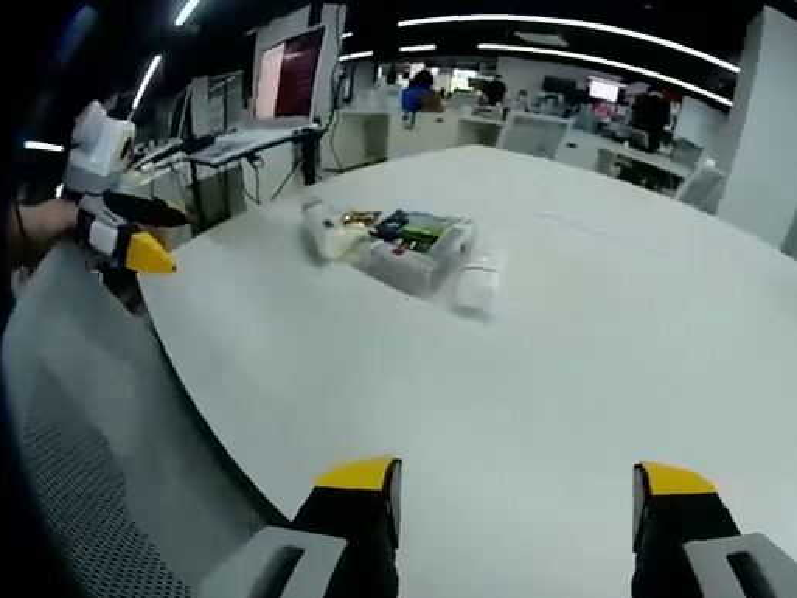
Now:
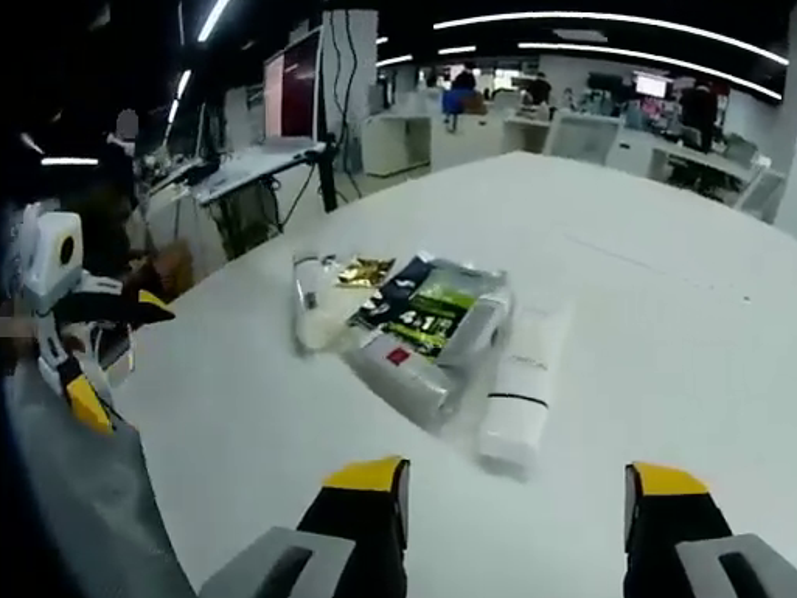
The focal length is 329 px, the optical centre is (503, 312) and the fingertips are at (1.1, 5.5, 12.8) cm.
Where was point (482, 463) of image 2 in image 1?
[459, 311]
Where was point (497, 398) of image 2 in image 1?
[469, 270]
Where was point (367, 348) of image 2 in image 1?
[376, 249]
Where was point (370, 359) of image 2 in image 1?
[379, 255]
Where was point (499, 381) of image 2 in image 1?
[469, 263]
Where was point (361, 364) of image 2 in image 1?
[368, 264]
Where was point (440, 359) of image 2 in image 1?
[427, 254]
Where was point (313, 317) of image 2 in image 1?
[331, 234]
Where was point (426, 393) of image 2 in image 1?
[419, 269]
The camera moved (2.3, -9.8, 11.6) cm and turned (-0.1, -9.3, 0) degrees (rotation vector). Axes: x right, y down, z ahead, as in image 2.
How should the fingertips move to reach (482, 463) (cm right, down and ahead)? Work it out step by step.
In image 1: (459, 311)
Lens distortion: small
Corrected for the turn = (459, 311) rotated by (0.1, 9.3, 0) degrees = (513, 310)
Shift in y = 310 − 463 = -153 px
Pixels from centre = 310 − 312 = -2 px
Depth = (focal length × move down − pixels from centre × move ahead) ÷ shift = (329 × (-9.8) − (-2) × 11.6) ÷ (-153) = (-3224.2 − (-23.2)) ÷ (-153) = -3201 ÷ (-153) = 20.9 cm
Right of the camera ≈ -1.4 cm
Down from the camera ≈ 10.4 cm
Offset = (right, down, depth) − fingertips = (-1.4, 10.4, 20.9) − (1.1, 5.5, 12.8) = (-2.5, 4.9, 8.1) cm
Between the fingers? no
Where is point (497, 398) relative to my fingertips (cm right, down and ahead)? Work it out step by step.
In image 1: (469, 270)
Lens distortion: small
Corrected for the turn = (469, 270) rotated by (0.1, 9.3, 0) degrees = (523, 270)
Shift in y = 270 − 398 = -128 px
Pixels from centre = 270 − 312 = -42 px
Depth = (focal length × move down − pixels from centre × move ahead) ÷ shift = (329 × (-9.8) − (-42) × 11.6) ÷ (-128) = (-3224.2 − (-487.2)) ÷ (-128) = -2737 ÷ (-128) = 21.4 cm
Right of the camera ≈ -0.3 cm
Down from the camera ≈ 5.7 cm
Offset = (right, down, depth) − fingertips = (-0.3, 5.7, 21.4) − (1.1, 5.5, 12.8) = (-1.4, 0.2, 8.6) cm
Between the fingers? no
